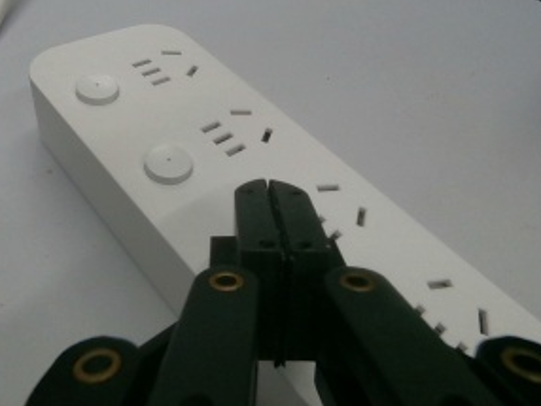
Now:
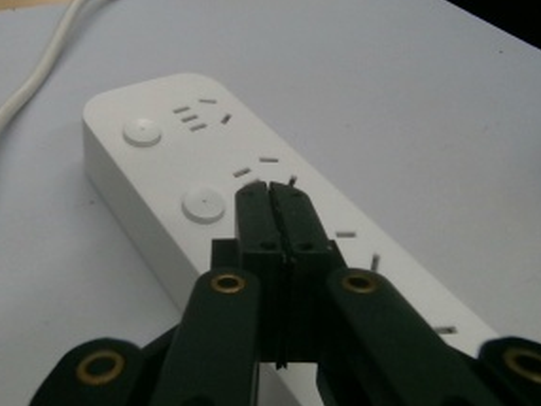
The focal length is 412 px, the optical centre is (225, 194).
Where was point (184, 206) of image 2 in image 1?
[146, 167]
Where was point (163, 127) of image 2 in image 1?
[121, 82]
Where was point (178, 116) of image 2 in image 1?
[139, 69]
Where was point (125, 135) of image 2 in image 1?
[78, 92]
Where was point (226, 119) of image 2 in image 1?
[192, 72]
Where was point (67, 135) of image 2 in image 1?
[19, 100]
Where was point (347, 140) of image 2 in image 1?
[327, 93]
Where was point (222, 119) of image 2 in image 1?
[187, 72]
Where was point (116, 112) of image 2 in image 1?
[67, 68]
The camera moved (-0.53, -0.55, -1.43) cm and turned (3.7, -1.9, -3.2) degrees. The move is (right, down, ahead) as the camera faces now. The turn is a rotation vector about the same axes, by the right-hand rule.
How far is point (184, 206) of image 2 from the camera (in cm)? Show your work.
Same point in image 1: (146, 167)
Lens distortion: small
With the camera's turn undone = (146, 167) rotated by (-3.7, 1.9, 3.2) degrees = (161, 190)
Shift in x = 161 - 184 = -23 px
Pixels from centre = 161 - 225 = -64 px
Depth = (focal length * move right - pixels from centre * move ahead) / shift = (412 * (-0.53) - (-64) * (-1.43)) / (-23) = (-218.36 - 91.52) / (-23) = -309.88 / (-23) = 13.5 cm
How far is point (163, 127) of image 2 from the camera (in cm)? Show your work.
Same point in image 1: (121, 82)
Lens distortion: small
With the camera's turn undone = (121, 82) rotated by (-3.7, 1.9, 3.2) degrees = (142, 106)
Shift in x = 142 - 163 = -21 px
Pixels from centre = 142 - 225 = -83 px
Depth = (focal length * move right - pixels from centre * move ahead) / shift = (412 * (-0.53) - (-83) * (-1.43)) / (-21) = (-218.36 - 118.69) / (-21) = -337.05 / (-21) = 16.1 cm
